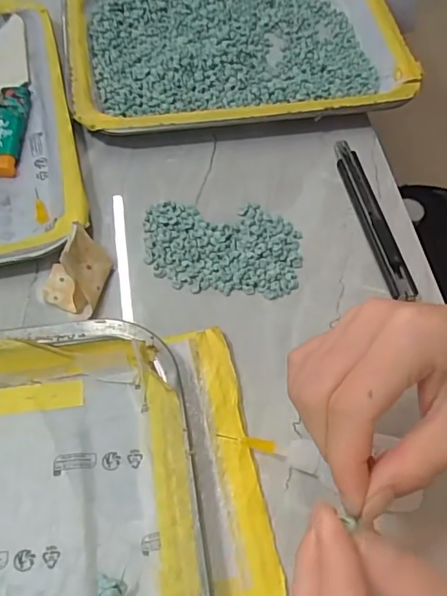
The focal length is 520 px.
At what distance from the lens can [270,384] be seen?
30.0cm

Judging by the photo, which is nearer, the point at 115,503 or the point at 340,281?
the point at 115,503

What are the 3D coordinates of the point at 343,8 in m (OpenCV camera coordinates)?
(0.108, -0.262, 0.493)

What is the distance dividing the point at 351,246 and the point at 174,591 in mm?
232

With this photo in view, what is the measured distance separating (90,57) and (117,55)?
2.3 centimetres

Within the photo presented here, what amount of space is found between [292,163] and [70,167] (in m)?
0.16

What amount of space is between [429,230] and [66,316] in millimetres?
663

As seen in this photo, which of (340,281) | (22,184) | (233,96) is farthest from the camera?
(233,96)

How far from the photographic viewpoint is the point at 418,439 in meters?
0.20

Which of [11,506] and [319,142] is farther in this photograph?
[319,142]

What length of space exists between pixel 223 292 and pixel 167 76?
0.19 metres

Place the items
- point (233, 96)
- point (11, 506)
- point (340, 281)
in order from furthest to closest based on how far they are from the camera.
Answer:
point (233, 96), point (340, 281), point (11, 506)

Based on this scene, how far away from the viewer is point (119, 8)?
0.47 metres

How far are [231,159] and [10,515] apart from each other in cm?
28.0

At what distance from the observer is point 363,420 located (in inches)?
7.27

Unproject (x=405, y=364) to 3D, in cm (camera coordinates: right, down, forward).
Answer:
(6.5, 2.4, 18.6)

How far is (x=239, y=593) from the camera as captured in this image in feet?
0.79

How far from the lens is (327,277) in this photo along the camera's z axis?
1.111 feet

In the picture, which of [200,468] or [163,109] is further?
[163,109]

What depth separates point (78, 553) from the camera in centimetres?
24.5

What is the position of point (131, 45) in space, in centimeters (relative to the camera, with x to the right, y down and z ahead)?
(-7.8, -21.3, 45.2)

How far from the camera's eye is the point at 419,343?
187 mm

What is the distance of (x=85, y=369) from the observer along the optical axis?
28.9 cm
